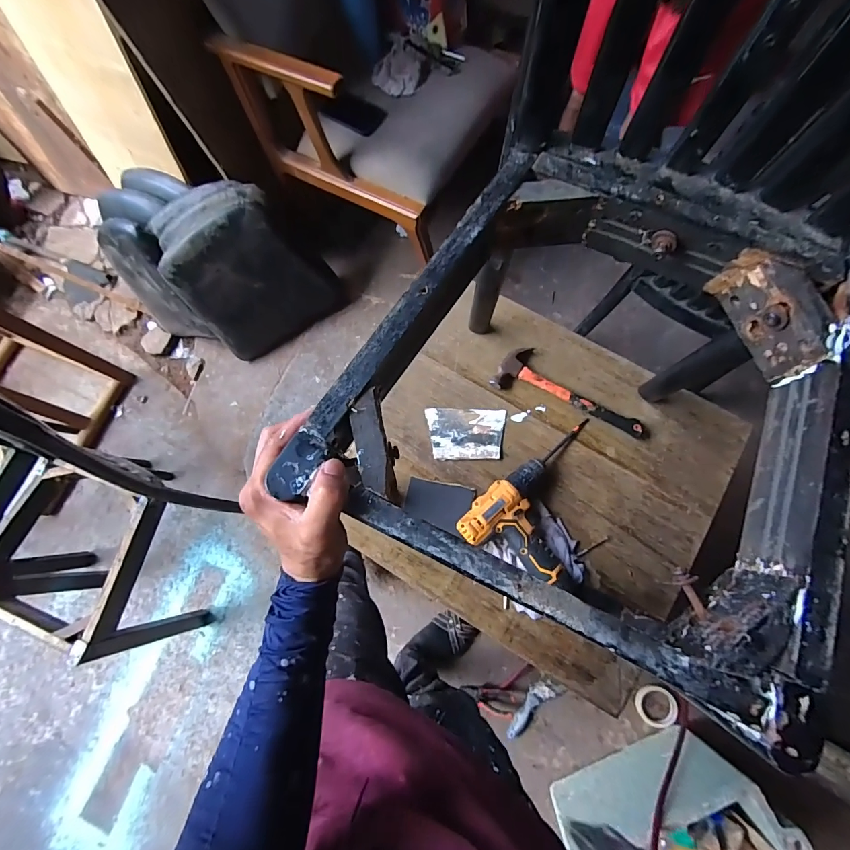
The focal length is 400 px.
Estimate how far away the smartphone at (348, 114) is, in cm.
102.0
